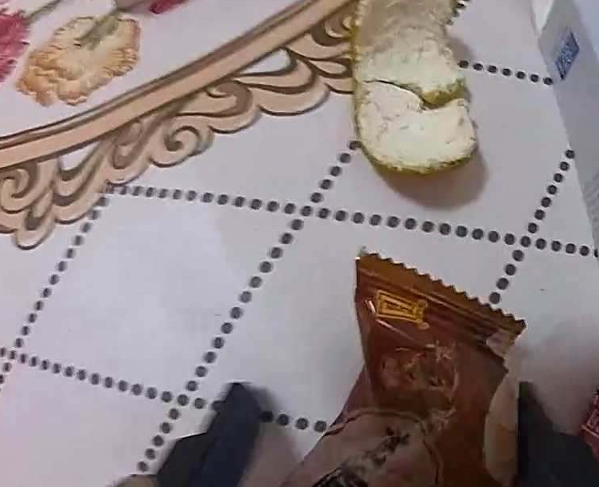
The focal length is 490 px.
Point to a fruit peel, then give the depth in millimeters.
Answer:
(411,80), 142 millimeters

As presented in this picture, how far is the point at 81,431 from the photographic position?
136 millimetres

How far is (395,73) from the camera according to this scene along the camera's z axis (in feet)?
0.471

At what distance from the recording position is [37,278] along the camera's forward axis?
15.0cm

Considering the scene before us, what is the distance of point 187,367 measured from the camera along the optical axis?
0.137m

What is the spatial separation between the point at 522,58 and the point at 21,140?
18.8 centimetres

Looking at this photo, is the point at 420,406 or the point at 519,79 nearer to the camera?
the point at 420,406

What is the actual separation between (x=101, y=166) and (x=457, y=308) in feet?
0.401

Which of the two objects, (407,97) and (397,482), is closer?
(397,482)

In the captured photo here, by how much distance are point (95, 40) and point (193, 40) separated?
4.5 cm

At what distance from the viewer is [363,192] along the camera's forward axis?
0.144 meters

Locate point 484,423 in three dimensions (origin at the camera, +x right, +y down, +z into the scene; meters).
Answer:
(0.040, 0.040, 0.098)

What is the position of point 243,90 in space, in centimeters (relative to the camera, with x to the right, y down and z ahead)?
(-2.0, -5.1, 15.8)

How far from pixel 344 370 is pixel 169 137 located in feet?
0.304

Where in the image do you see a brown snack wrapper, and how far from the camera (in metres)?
[399, 448], 0.099 metres

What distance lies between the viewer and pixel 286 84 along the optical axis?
15.7 cm

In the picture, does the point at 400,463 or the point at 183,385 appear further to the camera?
the point at 183,385

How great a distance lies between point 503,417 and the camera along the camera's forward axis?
0.326ft

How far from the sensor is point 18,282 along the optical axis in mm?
151
